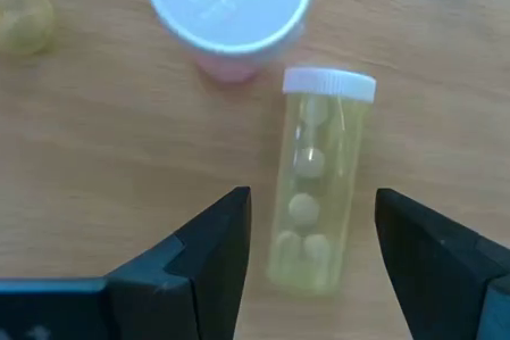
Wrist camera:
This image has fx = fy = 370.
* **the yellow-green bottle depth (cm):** 11
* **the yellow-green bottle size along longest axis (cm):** 7
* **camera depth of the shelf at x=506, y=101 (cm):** 13
